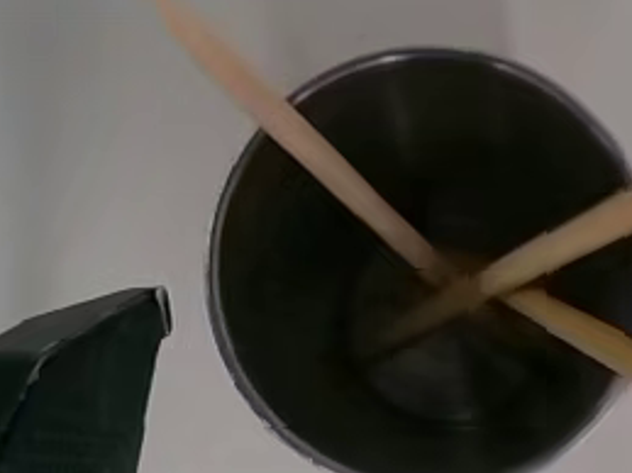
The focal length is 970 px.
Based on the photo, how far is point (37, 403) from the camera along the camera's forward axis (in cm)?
7.5

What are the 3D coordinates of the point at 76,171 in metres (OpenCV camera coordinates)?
(-0.058, -0.016, 0.246)

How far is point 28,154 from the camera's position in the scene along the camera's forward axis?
24.9cm

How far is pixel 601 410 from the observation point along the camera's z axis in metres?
0.141

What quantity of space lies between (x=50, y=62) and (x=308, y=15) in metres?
0.066

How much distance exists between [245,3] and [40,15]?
0.052m

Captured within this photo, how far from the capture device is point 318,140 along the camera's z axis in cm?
13.1

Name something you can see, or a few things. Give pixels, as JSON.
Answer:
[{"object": "cup", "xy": [325, 281]}]

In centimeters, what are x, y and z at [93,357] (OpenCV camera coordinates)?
(-1.9, 1.1, 8.8)

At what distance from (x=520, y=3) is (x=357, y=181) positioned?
0.125m

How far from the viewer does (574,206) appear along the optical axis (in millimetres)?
139

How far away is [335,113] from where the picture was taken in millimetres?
139

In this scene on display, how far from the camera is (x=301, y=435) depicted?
0.396 feet

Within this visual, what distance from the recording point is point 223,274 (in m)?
0.120
